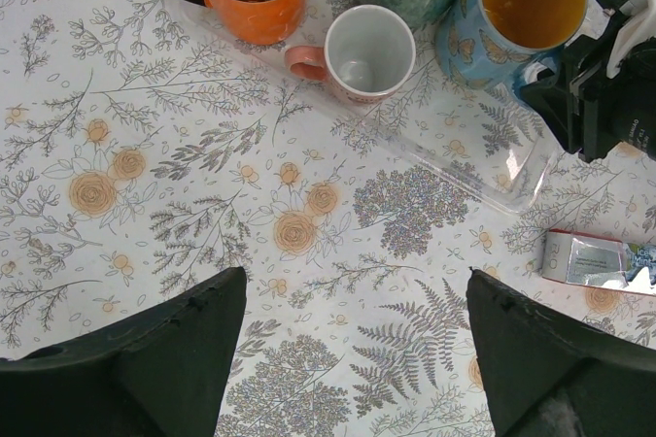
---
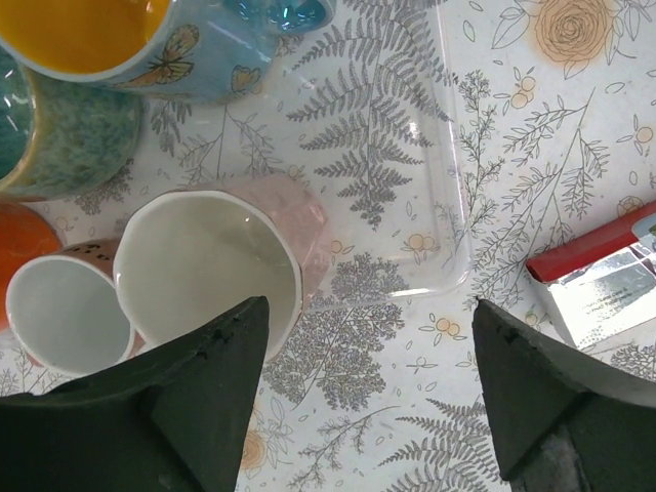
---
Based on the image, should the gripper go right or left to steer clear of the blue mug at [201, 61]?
Right.
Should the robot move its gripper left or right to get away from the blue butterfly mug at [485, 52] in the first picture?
Left.
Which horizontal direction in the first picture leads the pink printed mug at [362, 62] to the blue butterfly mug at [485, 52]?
Right.
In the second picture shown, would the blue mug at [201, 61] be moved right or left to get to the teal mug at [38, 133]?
Left.
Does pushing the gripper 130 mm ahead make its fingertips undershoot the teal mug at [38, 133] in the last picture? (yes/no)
No.
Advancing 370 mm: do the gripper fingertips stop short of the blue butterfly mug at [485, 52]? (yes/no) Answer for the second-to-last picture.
No.
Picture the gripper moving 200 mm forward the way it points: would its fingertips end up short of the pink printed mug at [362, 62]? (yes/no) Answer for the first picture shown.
Yes.
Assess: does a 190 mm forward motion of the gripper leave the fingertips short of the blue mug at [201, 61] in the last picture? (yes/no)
No.
